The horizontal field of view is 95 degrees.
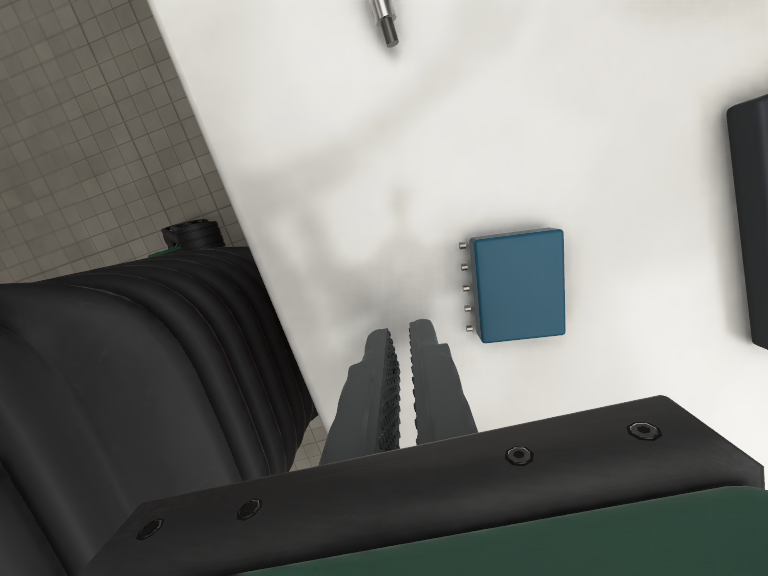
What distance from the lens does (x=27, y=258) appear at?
1081 mm

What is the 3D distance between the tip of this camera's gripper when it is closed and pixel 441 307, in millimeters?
36

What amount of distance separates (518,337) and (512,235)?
0.176 feet

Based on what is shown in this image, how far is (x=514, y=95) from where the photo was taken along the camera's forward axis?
0.177m

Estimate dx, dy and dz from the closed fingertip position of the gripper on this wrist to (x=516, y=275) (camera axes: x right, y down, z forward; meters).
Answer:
(0.057, -0.036, -0.003)

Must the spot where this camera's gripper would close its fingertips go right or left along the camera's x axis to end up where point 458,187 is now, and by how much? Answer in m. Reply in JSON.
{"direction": "right", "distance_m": 0.029}

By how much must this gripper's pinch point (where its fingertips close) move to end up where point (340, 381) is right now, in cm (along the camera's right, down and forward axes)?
(-3.7, 2.7, 3.4)

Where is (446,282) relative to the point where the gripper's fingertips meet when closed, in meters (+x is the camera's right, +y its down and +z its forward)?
(0.025, -0.033, 0.017)

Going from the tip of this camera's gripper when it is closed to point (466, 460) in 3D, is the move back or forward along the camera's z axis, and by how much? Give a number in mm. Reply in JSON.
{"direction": "back", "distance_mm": 119}

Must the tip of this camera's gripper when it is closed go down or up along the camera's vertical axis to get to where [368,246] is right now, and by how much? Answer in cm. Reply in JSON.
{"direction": "up", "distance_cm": 5.3}

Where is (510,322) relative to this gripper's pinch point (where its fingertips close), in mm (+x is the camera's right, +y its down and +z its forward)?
(56, -12, 3)

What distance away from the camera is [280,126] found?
0.607 ft

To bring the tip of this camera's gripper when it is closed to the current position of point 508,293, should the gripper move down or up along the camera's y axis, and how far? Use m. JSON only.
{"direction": "up", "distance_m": 0.027}

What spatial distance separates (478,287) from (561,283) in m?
0.041

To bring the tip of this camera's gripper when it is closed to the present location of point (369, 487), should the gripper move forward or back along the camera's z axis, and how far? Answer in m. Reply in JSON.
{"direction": "back", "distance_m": 0.119}

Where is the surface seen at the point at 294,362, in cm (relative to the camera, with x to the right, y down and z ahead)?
(-11.0, 9.1, 43.5)

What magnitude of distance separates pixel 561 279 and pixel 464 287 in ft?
0.159

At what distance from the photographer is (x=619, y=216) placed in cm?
18.8

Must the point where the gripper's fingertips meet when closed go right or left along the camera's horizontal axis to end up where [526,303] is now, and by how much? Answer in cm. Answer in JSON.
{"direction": "right", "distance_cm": 6.3}

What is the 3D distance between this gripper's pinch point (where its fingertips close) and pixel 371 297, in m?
0.037
